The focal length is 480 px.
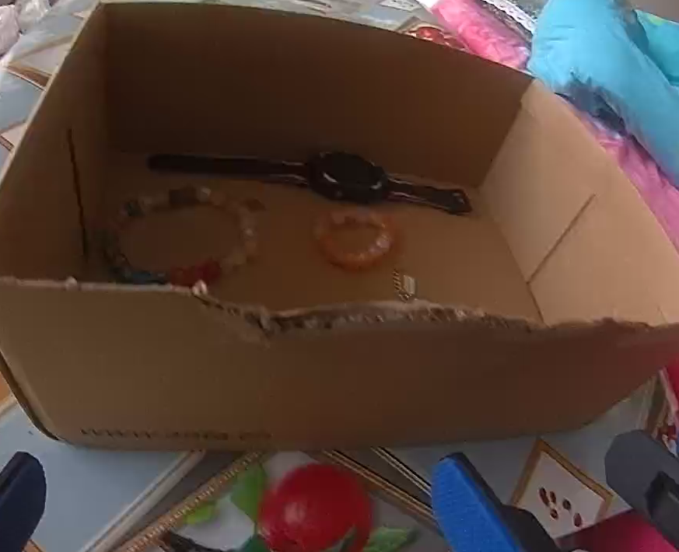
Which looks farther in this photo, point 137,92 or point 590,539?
point 137,92

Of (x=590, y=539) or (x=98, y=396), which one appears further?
(x=590, y=539)

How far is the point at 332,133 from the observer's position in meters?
0.326

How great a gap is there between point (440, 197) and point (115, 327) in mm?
289

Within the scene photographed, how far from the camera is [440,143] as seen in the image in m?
0.347

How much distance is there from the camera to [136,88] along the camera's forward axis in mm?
266

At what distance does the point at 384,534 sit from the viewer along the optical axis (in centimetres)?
19.0

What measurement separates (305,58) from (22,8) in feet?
5.588

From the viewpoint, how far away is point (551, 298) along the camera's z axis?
0.303 metres

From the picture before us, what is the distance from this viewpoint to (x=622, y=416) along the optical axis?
0.885ft

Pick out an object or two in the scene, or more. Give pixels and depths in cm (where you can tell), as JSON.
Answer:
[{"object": "open cardboard box", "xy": [311, 374], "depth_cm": 14.1}, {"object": "orange bead bracelet", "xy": [354, 243]}, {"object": "black watch", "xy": [342, 177], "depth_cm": 31.9}, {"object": "multicoloured bead bracelet", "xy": [183, 238]}]

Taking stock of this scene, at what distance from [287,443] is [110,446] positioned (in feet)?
0.245

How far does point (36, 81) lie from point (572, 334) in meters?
0.434

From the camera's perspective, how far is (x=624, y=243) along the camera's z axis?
24.3cm

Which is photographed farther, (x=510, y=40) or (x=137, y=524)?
(x=510, y=40)

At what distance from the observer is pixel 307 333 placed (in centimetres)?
12.1

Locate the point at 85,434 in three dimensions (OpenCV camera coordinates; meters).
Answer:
(-0.097, 0.061, 0.158)

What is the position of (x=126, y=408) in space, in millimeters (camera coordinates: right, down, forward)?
(-71, 44, 144)
